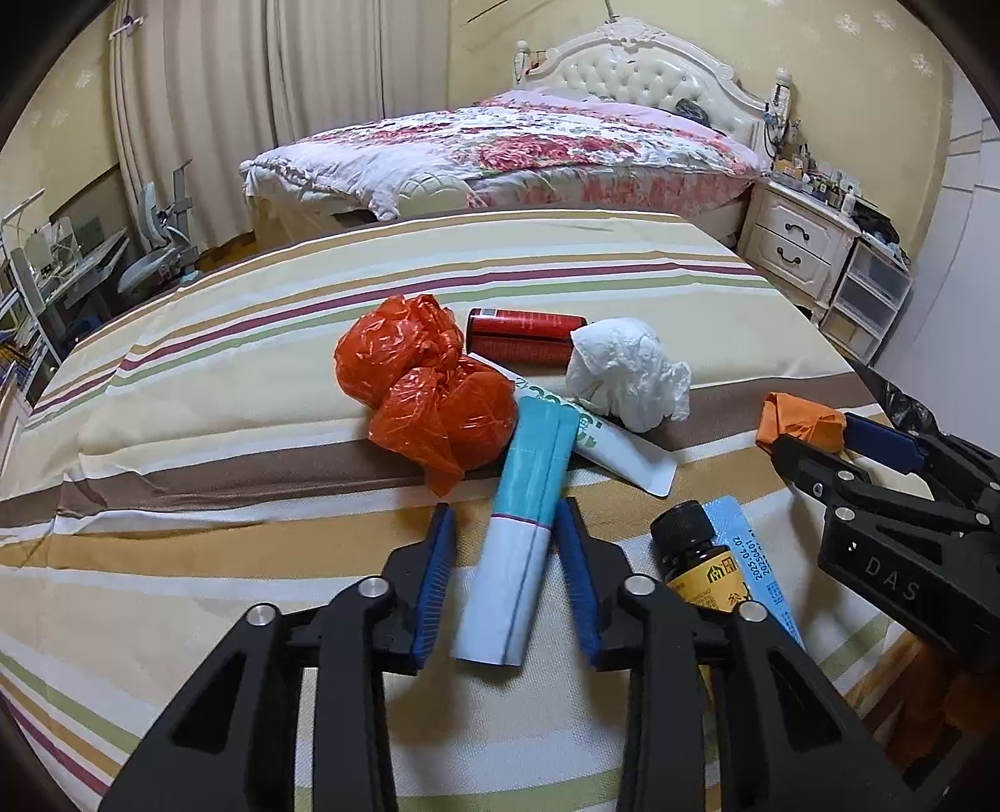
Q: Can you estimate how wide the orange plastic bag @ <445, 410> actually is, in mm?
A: Probably around 42 mm.
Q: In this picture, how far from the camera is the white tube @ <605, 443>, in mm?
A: The white tube @ <605, 443> sits about 139 mm away.
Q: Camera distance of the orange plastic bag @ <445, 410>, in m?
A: I'd estimate 0.116 m.
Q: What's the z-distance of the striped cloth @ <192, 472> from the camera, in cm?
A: About 13.5 cm from the camera.
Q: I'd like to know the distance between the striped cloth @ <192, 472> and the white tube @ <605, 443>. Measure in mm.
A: 186 mm
